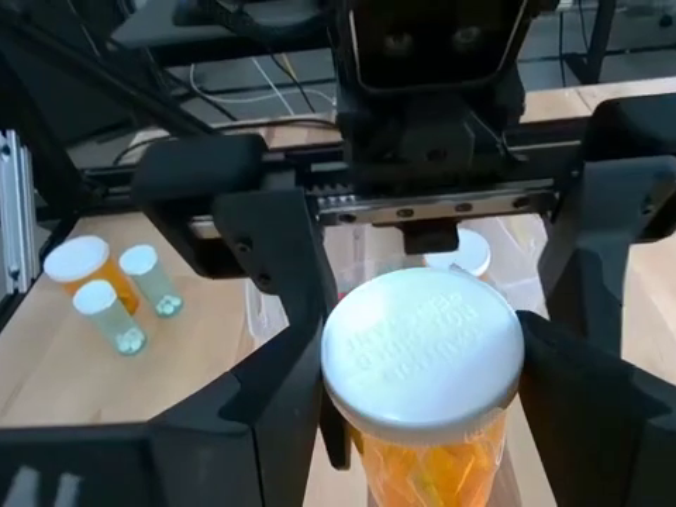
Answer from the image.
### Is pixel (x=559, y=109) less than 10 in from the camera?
No.

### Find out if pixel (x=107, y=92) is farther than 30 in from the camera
No.

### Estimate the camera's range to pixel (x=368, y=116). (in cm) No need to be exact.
14 cm.

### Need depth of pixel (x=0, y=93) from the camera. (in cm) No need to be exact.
43 cm.

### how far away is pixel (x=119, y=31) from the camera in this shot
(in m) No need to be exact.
0.78 m.

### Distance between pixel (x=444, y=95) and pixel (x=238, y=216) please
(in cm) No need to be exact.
7 cm.

